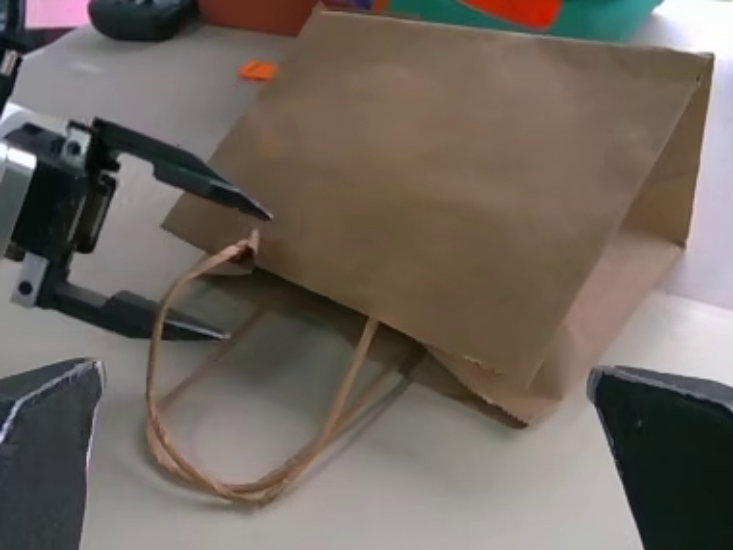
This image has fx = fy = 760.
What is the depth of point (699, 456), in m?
0.080
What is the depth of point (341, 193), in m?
0.331
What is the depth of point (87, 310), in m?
0.309
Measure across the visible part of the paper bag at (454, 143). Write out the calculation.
Actual size ≈ 20.8 cm
Endpoints: (295, 48), (666, 269)
Size in the image = sqrt((666 - 295)^2 + (269 - 48)^2) = 432 px
